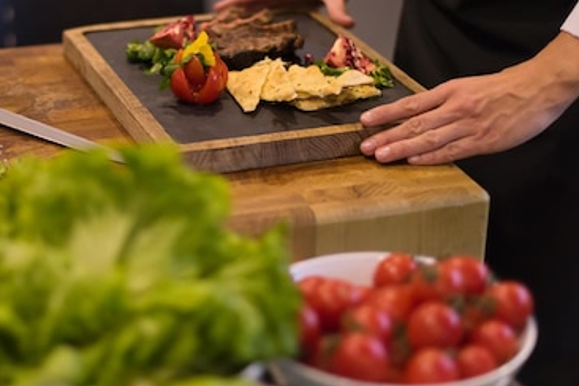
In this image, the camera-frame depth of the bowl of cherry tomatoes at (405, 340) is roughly 52.8 inches.
